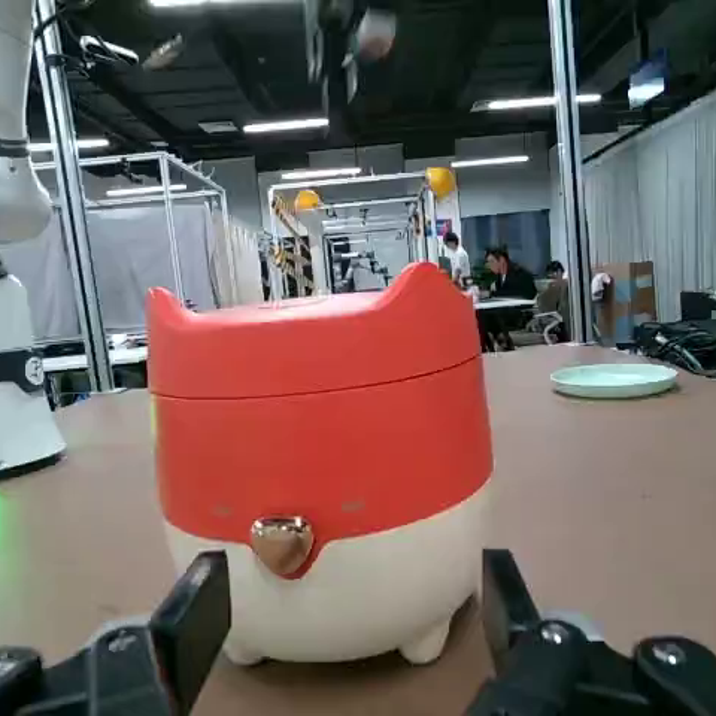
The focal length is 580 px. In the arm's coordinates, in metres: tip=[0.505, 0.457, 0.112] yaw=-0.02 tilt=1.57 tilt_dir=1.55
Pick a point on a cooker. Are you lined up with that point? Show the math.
Cooker: at (361, 464)
Where the gripper would land if lowered straight down: below the image
Offset right in the image: about -0.004 m
Offset up in the image: about 0.084 m
Image right, in the arm's axes = (cos(yaw), sin(yaw)) = (cos(-0.02), sin(-0.02)) = (1.000, -0.020)
Image up, in the arm's axes = (-sin(yaw), cos(yaw)) = (0.020, 1.000)
Move = offset right * image right + offset up * image up = -0.004 * (1.000, -0.020) + 0.084 * (0.020, 1.000) = (-0.002, 0.084) m
Goal = tip + move = (0.505, 0.457) + (-0.002, 0.084) = (0.503, 0.541) m
Distance to move = sqrt((-0.002)^2 + 0.084^2) = 0.084 m
Lined up (within 0.02 m)? 0.084 >= 0.02, so no
